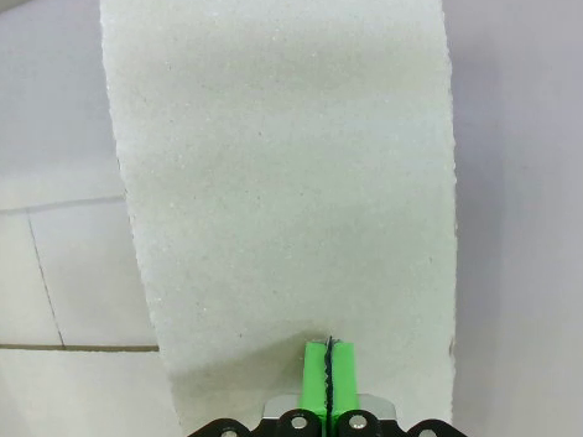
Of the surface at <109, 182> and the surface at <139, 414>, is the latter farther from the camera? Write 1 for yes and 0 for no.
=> 1
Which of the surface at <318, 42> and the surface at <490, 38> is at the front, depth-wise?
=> The surface at <318, 42>
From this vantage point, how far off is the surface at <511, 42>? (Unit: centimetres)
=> 19.8 cm
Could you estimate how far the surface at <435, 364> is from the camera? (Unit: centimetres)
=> 14.2 cm
